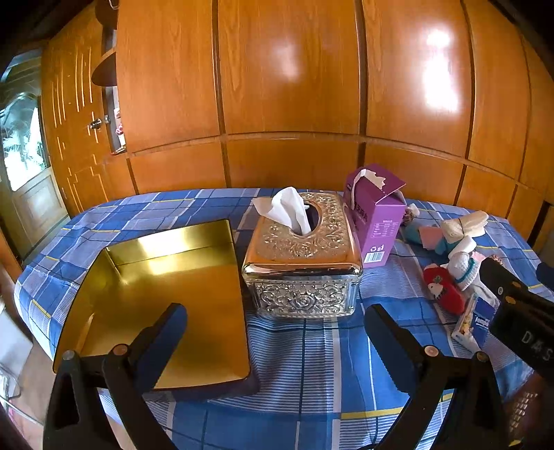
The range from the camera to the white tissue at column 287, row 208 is 8.8 in.
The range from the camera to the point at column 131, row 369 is 2.1 in.
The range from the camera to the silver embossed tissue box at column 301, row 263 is 7.6 in.
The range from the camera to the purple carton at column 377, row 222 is 10.4 in.
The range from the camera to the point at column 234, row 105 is 18.7 in.
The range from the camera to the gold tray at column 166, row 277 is 12.7 in.
